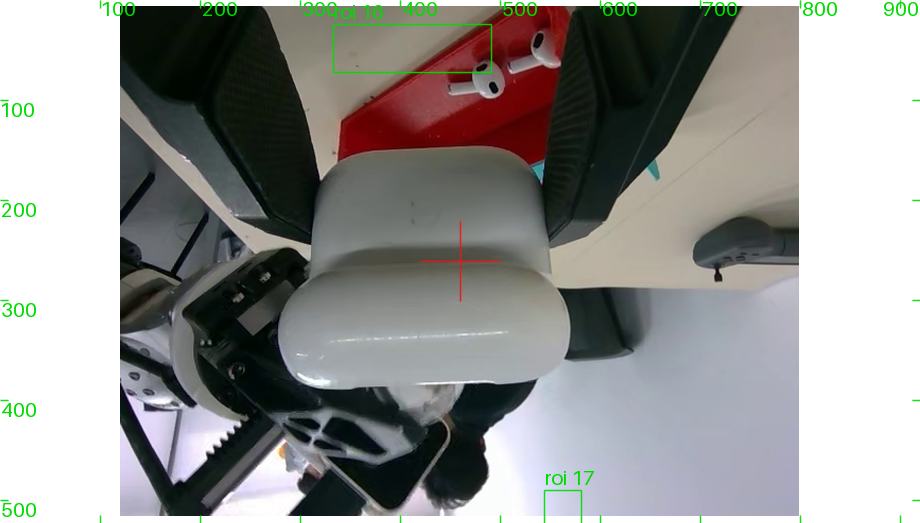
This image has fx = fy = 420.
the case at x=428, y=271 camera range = 7.8 cm
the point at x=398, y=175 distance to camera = 8.5 cm
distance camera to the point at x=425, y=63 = 25.5 cm
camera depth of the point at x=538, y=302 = 7.5 cm
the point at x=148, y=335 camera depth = 17.6 cm
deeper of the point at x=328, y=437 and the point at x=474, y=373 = the point at x=328, y=437
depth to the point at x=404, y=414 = 10.0 cm
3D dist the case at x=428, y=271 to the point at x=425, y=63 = 21.5 cm
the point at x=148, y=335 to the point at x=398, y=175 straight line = 15.9 cm
